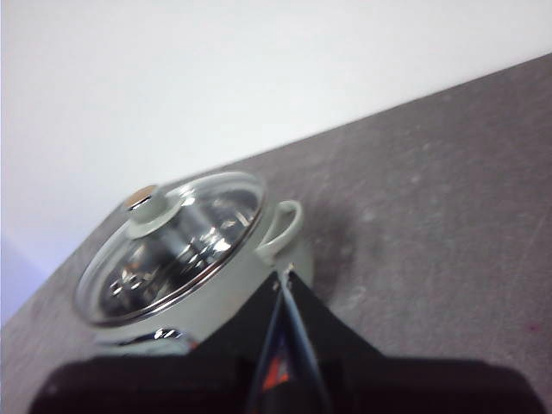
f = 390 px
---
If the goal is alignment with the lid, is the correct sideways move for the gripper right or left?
left
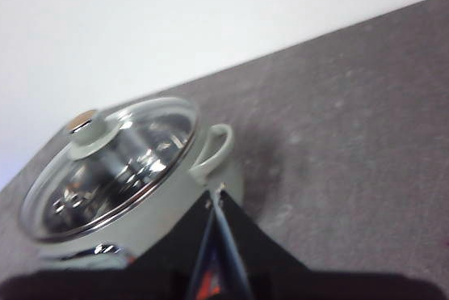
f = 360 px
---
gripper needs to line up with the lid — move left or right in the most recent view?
left
